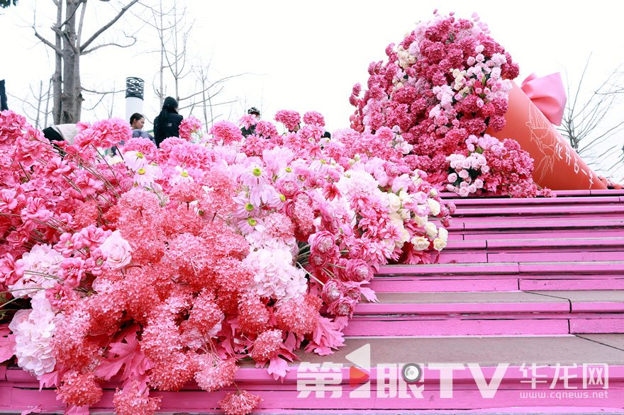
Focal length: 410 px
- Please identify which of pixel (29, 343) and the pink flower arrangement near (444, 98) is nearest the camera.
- When pixel (29, 343) and the pink flower arrangement near (444, 98) are compared by distance to the camera, the closer is pixel (29, 343).
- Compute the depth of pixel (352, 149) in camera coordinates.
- In camera coordinates, pixel (352, 149) has a depth of 3.13 m.
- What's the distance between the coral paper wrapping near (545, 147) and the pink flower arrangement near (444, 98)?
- The real-world distance between the coral paper wrapping near (545, 147) and the pink flower arrangement near (444, 98) is approximately 1.21 m.
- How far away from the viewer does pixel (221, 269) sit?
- Measured from the camera, pixel (221, 269) is 1.81 m away.
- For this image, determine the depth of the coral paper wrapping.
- The coral paper wrapping is at a depth of 4.40 m.
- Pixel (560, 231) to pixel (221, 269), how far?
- The actual distance between pixel (560, 231) and pixel (221, 269) is close to 2.76 m.
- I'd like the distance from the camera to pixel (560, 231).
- Pixel (560, 231) appears at a camera distance of 3.23 m.
